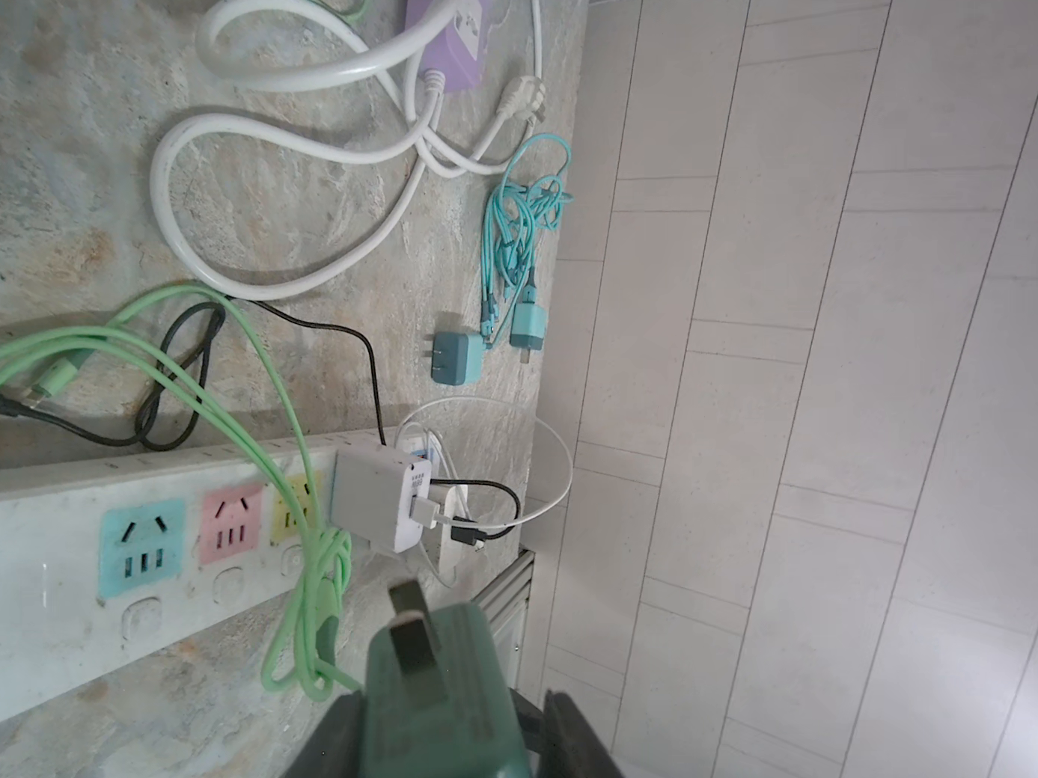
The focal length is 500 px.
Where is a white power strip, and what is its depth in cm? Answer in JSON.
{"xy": [80, 562], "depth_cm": 18.8}
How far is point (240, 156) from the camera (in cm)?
24.7
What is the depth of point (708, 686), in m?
0.69
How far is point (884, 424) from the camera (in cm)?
56.6
